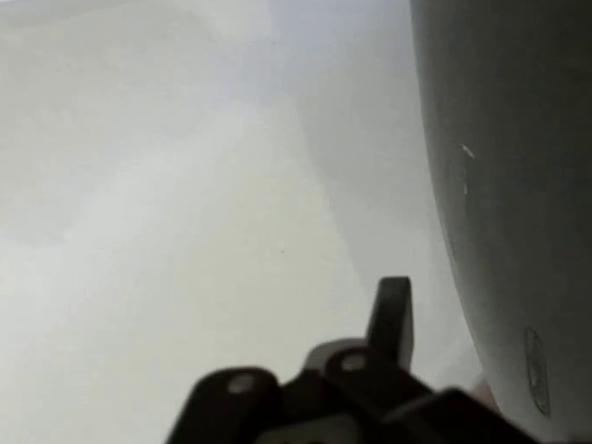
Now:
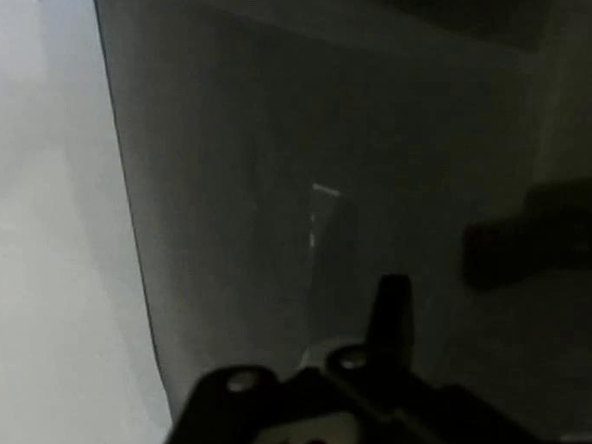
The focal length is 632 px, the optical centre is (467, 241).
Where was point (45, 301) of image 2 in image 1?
[373, 211]
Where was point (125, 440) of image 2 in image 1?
[429, 319]
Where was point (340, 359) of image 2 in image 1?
on the gripper
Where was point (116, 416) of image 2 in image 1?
[423, 301]
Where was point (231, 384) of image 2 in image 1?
on the gripper
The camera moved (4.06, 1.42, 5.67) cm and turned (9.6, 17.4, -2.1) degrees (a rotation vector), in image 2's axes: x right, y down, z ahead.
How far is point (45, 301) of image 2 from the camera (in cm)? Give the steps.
Same point in image 1: (373, 211)
Lens distortion: small
Without the rotation = (373, 211) rotated by (-9.6, -17.4, 2.1) degrees = (158, 313)
Parallax in x = 158 - 45 = 113 px
Pixels from centre = 158 - 467 = -309 px
Depth = (focal length * move right - pixels from centre * move ahead) / parallax = (632 * 4.06 - (-309) * 5.67) / 113 = (2565.92 - (-1752.03)) / 113 = 4317.95 / 113 = 38.2 cm
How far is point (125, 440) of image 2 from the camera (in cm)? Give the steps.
Same point in image 1: (429, 319)
Lens distortion: small
Without the rotation = (429, 319) rotated by (-9.6, -17.4, 2.1) degrees = (215, 435)
Parallax in x = 215 - 125 = 90 px
Pixels from centre = 215 - 467 = -252 px
Depth = (focal length * move right - pixels from centre * move ahead) / parallax = (632 * 4.06 - (-252) * 5.67) / 90 = (2565.92 - (-1428.84)) / 90 = 3994.76 / 90 = 44.4 cm
